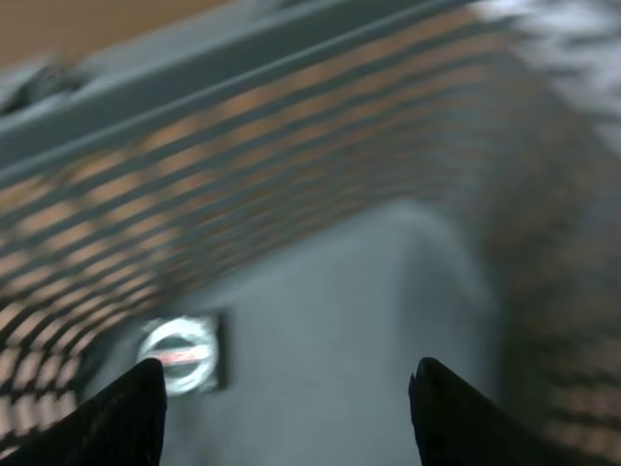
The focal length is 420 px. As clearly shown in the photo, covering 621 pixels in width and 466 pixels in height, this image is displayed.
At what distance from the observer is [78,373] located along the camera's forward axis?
1.110ft

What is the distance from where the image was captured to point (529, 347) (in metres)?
0.352

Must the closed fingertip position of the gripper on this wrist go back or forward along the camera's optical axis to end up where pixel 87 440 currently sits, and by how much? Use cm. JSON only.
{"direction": "back", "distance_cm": 3.1}

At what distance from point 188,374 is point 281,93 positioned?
9.48 inches

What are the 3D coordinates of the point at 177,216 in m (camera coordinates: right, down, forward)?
(-0.081, -0.010, 0.252)

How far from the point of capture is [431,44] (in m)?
0.229

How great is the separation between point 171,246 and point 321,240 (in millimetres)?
149

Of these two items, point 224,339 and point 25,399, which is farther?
point 224,339

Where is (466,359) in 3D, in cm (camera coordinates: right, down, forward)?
(13.2, 10.7, 36.5)

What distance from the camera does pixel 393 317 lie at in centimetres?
37.4

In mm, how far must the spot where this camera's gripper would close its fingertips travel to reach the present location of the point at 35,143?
145

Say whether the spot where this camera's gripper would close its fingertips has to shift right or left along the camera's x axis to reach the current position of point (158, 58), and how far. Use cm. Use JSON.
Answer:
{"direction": "left", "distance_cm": 5.5}

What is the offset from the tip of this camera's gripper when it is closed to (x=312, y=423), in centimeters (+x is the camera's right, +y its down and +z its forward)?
(0.8, 12.2, 24.7)

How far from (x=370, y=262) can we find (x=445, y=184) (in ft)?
0.309

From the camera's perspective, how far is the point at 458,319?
37.7cm

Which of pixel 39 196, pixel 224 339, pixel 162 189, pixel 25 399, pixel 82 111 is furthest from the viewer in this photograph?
pixel 224 339

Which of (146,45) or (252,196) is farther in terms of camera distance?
(252,196)

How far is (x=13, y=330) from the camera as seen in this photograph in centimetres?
25.6

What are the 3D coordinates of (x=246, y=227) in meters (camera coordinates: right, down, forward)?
(-0.047, -0.004, 0.306)

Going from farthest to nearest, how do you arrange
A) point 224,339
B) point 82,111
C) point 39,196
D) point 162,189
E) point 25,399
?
point 224,339, point 25,399, point 162,189, point 39,196, point 82,111

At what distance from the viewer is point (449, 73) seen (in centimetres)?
26.0

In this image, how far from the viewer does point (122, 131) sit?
0.180 m

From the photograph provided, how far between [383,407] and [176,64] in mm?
300

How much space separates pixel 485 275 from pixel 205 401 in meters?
0.263

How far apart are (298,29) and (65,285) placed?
207 mm

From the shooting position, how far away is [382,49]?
21.4 centimetres

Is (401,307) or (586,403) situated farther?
(401,307)
